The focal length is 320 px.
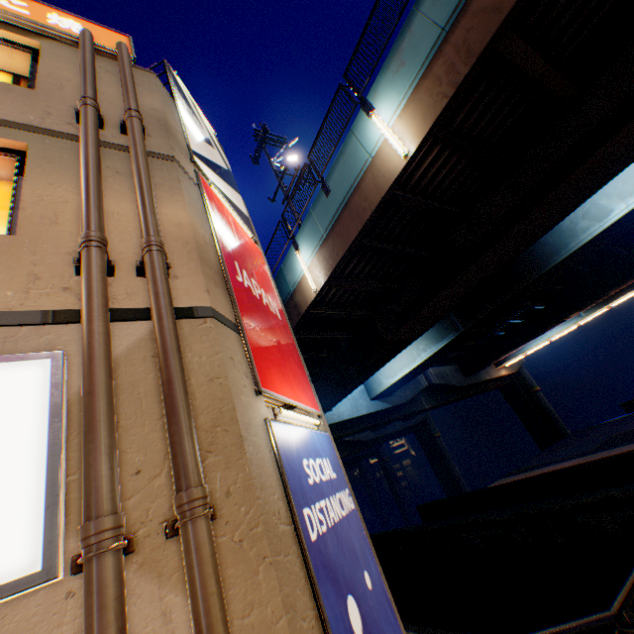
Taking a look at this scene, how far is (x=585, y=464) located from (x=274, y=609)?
568 inches

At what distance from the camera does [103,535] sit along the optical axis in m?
1.91

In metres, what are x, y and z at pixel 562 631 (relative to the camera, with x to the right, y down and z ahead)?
(2.87, 3.68, 3.71)

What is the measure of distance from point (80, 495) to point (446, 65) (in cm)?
894

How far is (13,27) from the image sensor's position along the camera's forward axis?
17.2 feet

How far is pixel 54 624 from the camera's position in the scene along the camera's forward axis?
74.0 inches

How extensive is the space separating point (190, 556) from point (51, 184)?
4.21m

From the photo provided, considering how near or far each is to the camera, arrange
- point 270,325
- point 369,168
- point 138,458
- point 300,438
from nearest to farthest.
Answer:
point 138,458
point 300,438
point 270,325
point 369,168

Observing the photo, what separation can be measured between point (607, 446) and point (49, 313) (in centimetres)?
2549

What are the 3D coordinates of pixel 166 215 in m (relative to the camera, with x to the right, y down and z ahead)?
(-2.01, -1.36, 4.25)

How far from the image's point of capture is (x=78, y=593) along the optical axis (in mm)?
1990

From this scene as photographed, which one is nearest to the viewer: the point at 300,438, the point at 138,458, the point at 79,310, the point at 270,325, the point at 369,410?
the point at 138,458

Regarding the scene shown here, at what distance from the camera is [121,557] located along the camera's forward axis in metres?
1.93

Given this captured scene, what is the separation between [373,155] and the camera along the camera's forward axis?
841cm

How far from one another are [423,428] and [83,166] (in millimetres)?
47628

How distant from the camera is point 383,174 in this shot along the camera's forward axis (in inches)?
321

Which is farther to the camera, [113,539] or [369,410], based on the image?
[369,410]

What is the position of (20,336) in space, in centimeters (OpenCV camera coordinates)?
(-250, 16, 268)

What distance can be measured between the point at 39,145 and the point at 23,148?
17 cm

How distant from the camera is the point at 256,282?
6.01 metres

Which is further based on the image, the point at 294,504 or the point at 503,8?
the point at 503,8

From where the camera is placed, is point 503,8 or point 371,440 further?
point 371,440

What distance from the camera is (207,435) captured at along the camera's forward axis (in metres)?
2.86
